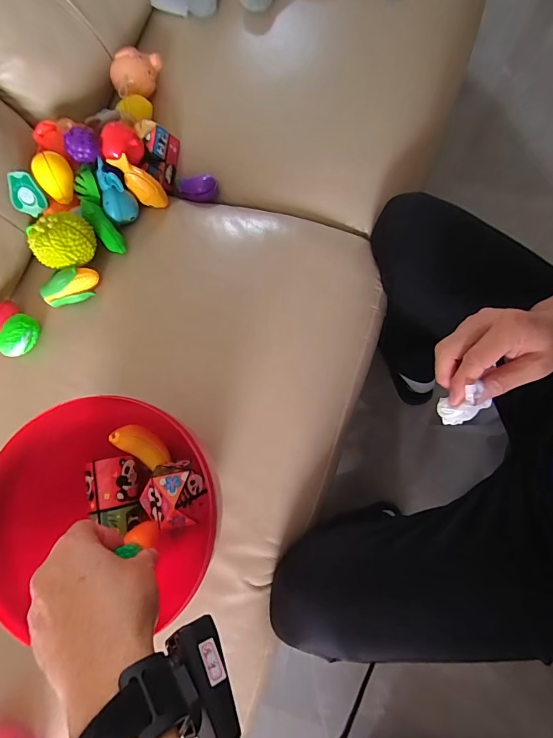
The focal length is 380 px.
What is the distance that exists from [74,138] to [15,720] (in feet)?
2.39

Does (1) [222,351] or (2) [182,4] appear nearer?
(1) [222,351]

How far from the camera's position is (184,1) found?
2.015 feet

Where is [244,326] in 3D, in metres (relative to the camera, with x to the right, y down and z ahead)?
(-0.046, -0.060, 0.539)

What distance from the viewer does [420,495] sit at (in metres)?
0.86

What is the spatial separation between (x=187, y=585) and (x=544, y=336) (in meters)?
0.42

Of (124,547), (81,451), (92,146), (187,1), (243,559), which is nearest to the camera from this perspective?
(124,547)

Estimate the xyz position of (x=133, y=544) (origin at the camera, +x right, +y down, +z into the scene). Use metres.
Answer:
(-0.133, 0.163, 0.354)

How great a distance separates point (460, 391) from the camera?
362 mm

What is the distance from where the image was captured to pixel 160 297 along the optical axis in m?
0.54

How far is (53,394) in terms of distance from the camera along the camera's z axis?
0.51 m

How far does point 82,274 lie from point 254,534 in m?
0.40

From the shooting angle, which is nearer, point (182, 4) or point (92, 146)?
point (92, 146)

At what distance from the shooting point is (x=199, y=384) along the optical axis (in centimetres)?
51.5

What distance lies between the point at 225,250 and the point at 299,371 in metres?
0.21

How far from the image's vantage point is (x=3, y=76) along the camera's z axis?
0.53 metres

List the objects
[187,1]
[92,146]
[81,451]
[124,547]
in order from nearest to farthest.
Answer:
[124,547]
[81,451]
[92,146]
[187,1]

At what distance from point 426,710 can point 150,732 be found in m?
0.90

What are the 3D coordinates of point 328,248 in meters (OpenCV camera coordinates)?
(0.074, -0.174, 0.548)

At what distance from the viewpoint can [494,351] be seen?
1.146ft

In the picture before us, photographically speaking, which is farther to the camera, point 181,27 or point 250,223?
point 181,27

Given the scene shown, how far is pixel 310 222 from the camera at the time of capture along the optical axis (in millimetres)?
561

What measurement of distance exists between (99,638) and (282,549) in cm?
26.7
